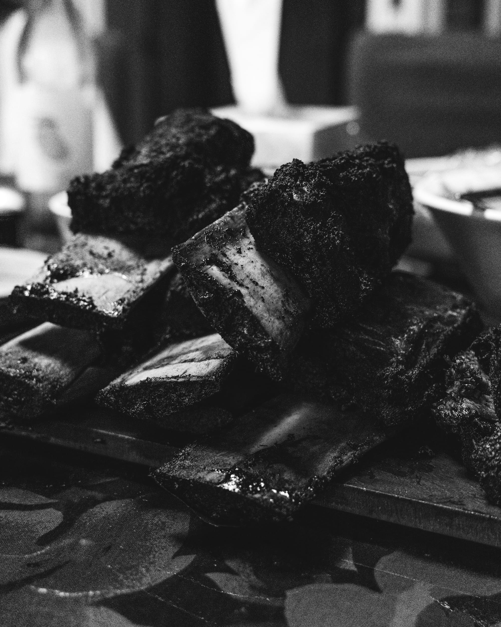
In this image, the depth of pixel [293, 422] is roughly 19.1 in.
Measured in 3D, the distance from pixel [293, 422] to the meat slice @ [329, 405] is 0.9 in.
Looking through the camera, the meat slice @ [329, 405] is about 19.6 in away.
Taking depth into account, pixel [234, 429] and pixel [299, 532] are 2.3 in apart.
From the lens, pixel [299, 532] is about 17.8 in away.
